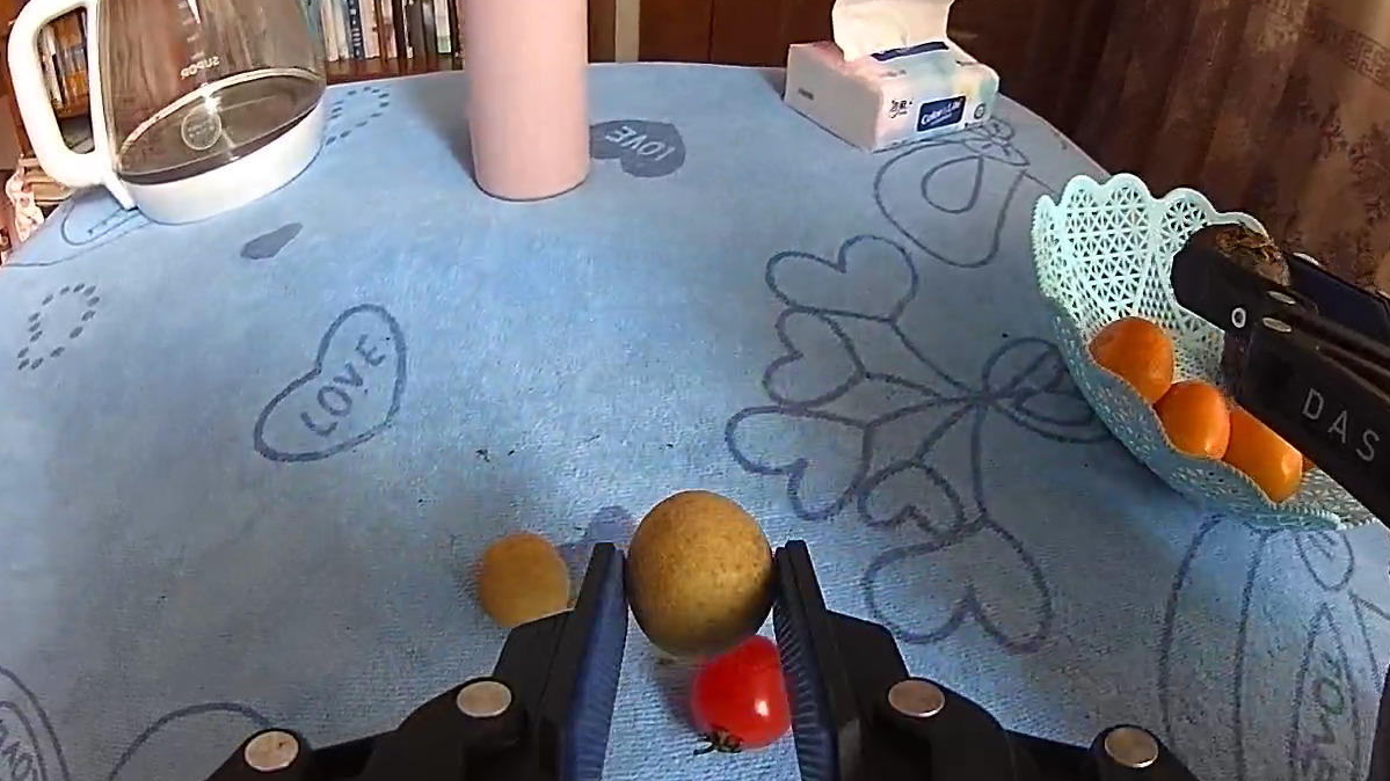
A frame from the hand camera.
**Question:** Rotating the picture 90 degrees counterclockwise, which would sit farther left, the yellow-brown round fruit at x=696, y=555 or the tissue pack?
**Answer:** the tissue pack

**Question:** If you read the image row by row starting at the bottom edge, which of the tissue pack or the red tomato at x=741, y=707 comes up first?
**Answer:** the red tomato

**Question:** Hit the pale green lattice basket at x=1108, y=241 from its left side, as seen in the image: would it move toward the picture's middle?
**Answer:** no

